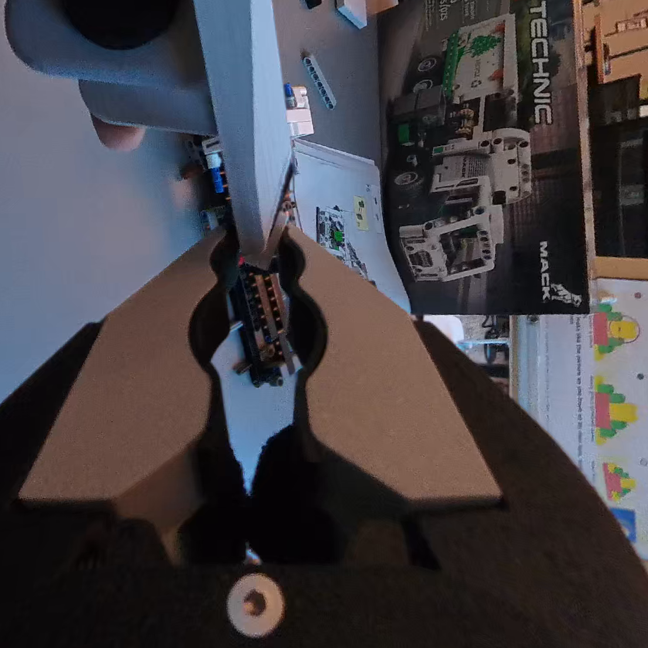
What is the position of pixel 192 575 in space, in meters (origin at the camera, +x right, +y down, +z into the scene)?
(-0.015, 0.027, 0.053)

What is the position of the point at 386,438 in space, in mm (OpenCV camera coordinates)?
(8, 17, 76)

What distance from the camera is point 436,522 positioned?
0.218 ft

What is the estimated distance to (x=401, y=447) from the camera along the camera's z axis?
7.5 cm

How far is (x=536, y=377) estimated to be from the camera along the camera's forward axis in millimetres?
540

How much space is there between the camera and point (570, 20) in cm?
44.2

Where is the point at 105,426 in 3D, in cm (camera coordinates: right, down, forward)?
(-3.5, 1.6, 7.1)

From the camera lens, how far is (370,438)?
0.075 metres

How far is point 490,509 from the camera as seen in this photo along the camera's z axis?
0.069 m

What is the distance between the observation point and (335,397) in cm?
8.1

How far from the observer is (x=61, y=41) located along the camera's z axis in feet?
0.301

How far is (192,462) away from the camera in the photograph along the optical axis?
0.227 feet
